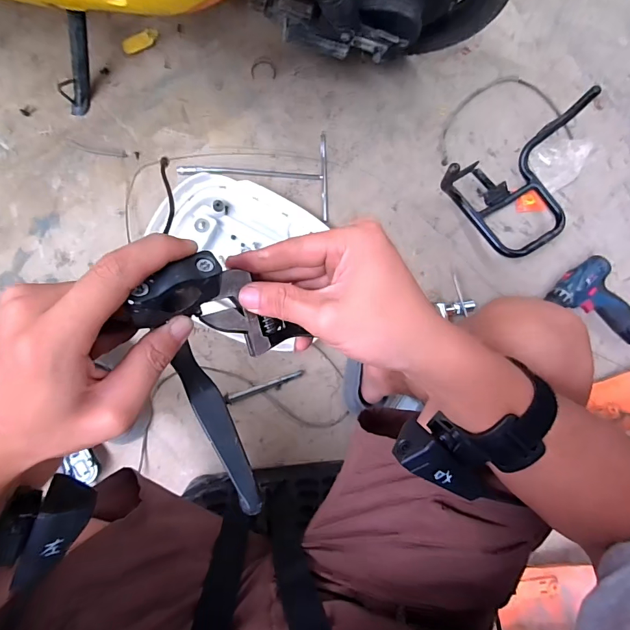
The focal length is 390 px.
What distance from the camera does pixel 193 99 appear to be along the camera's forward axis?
0.76 m

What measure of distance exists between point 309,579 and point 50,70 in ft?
2.99

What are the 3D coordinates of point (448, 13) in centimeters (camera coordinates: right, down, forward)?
(22.5, -50.9, 66.2)

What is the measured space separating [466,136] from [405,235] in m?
0.26

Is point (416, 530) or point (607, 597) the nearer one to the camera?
point (607, 597)

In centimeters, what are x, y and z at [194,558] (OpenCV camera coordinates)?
(-12.0, 24.3, 39.2)

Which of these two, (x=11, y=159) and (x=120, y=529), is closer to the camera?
(x=120, y=529)

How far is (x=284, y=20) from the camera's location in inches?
23.44

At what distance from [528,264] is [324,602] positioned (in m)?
0.72

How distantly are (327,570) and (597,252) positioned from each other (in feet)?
2.67

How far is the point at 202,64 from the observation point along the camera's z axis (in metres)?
0.77

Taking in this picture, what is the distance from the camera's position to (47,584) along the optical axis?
11.26 inches

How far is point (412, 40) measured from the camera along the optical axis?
25.68 inches

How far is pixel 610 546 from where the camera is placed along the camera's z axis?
257 millimetres

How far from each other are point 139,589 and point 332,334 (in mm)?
294

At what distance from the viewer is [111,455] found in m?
0.67

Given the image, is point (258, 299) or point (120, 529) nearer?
point (258, 299)

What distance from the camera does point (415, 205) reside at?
0.79 m

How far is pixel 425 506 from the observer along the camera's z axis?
332 millimetres

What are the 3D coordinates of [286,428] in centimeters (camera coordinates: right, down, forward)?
(-5.2, 20.8, 71.6)

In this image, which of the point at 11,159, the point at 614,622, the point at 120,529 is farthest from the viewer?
the point at 11,159

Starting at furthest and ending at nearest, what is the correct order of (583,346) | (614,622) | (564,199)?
(564,199) → (583,346) → (614,622)

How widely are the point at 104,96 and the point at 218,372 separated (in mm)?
563
